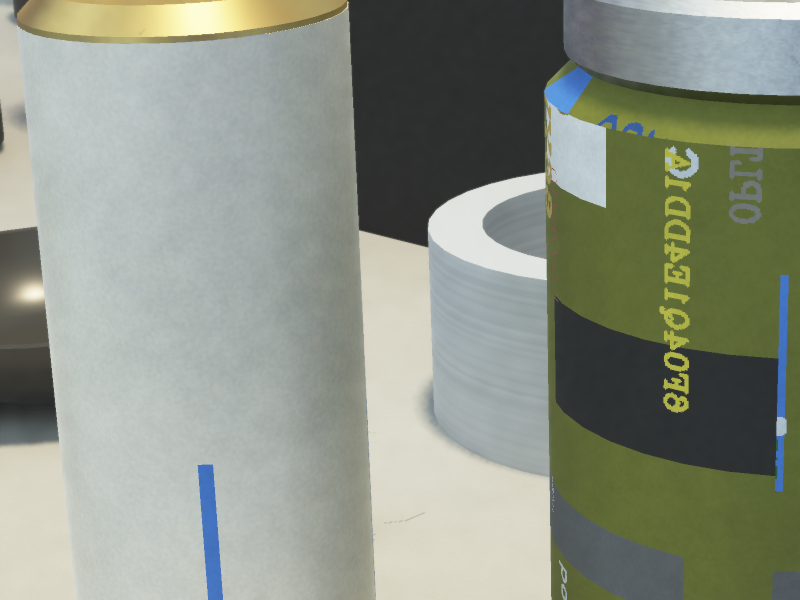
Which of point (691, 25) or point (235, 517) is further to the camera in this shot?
point (235, 517)

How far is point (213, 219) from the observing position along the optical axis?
0.972ft

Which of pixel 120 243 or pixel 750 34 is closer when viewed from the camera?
pixel 750 34

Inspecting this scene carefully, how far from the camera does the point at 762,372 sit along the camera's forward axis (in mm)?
289

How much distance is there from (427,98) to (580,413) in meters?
0.302

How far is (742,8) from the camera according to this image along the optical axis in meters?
0.277

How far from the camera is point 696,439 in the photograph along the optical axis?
0.973ft

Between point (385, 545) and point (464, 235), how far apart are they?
8.7cm

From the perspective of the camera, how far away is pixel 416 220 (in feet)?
2.042

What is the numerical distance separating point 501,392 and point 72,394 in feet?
0.507

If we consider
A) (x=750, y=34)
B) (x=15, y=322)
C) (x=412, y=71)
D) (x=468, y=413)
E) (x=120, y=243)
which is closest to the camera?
(x=750, y=34)

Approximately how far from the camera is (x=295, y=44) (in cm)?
29.5

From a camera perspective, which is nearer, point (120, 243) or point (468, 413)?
point (120, 243)

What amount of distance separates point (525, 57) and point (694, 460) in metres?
0.290

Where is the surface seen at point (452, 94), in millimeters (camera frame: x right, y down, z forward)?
(16, -63, 597)

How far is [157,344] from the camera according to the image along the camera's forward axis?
303 millimetres

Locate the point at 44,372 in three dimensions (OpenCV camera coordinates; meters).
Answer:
(-0.087, 0.018, 0.476)

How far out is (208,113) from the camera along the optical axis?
291mm

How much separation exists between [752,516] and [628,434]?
0.023 metres

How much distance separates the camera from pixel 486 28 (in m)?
0.580

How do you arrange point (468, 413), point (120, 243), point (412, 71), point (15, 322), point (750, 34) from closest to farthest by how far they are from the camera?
point (750, 34) → point (120, 243) → point (468, 413) → point (15, 322) → point (412, 71)

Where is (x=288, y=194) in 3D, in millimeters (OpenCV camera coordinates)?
(-17, -16, 300)

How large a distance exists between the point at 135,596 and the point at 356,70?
0.330m
